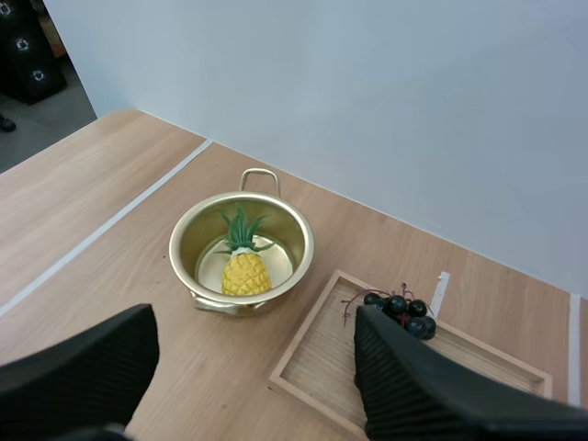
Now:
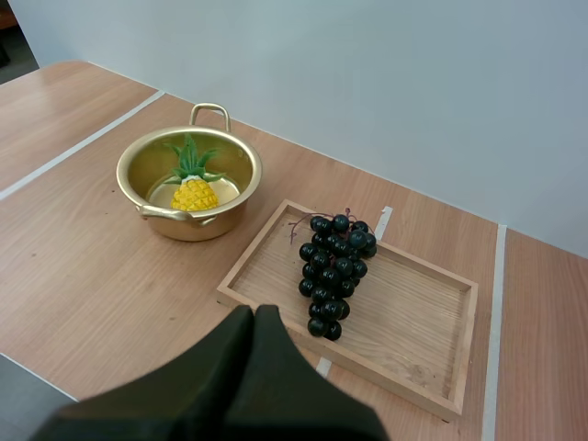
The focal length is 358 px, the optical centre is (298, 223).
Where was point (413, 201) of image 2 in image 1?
[473, 265]
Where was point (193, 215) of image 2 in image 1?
[245, 303]
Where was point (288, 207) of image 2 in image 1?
[340, 278]
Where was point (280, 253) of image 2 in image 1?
[332, 331]
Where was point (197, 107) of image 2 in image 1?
[247, 172]
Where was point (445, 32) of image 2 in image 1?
[517, 102]
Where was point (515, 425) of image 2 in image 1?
out of view
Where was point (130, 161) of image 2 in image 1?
[182, 234]
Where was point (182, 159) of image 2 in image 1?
[232, 230]
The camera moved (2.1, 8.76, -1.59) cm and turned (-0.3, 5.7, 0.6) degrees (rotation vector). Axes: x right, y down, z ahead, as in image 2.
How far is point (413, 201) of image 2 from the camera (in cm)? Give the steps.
Match in image 1: (473, 265)
Lens distortion: small
Corrected for the turn = (473, 265) rotated by (0.3, -5.7, -0.6) degrees = (431, 260)
Shift in y = 260 - 201 = 59 px
Pixels from centre = 260 - 223 = 37 px
Depth = (focal length * move down - pixels from centre * move ahead) / shift = (358 * 8.76 - 37 * (-1.59)) / 59 = (3136.08 - (-58.83)) / 59 = 3194.91 / 59 = 54.2 cm
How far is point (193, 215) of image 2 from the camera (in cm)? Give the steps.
Match in image 1: (245, 303)
Lens distortion: small
Corrected for the turn = (245, 303) rotated by (0.3, -5.7, -0.6) degrees = (209, 303)
Shift in y = 303 - 215 = 88 px
Pixels from centre = 303 - 223 = 80 px
Depth = (focal length * move down - pixels from centre * move ahead) / shift = (358 * 8.76 - 80 * (-1.59)) / 88 = (3136.08 - (-127.2)) / 88 = 3263.28 / 88 = 37.1 cm
